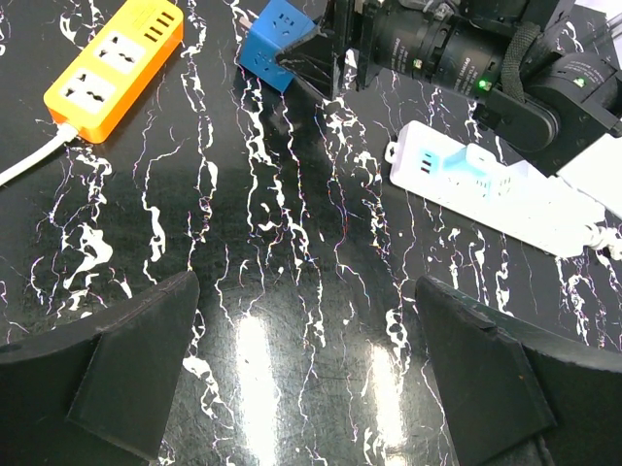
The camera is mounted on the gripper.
Q1. Compared to the spot at pixel column 40, row 450, how much farther from the lens is the spot at pixel column 421, row 261? Tell me briefly.
A1. Estimated 39.0 centimeters.

Q2. Camera distance of the spot at pixel column 309, row 116? Tell me briefly.
A2. Estimated at 44.2 centimeters.

Q3. How far off is the spot at pixel column 127, row 361 from whoever took this picture? Tell me briefly.
A3. Close to 9.2 centimeters.

Q4. What's the depth of the spot at pixel column 399, row 318 in this frame? Tell me briefly.
A4. I'd estimate 43.2 centimeters.

Q5. What distance separates the spot at pixel column 51, row 385 from the spot at pixel column 376, row 335? Tell me briefly.
A5. roughly 38.0 centimeters

Q6. Report the depth value at the spot at pixel column 51, row 385. Tell me briefly.
A6. The spot at pixel column 51, row 385 sits about 6.6 centimeters away.

